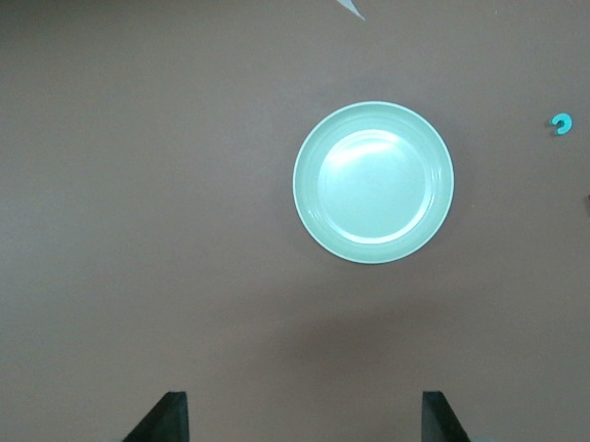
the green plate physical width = 199 millimeters
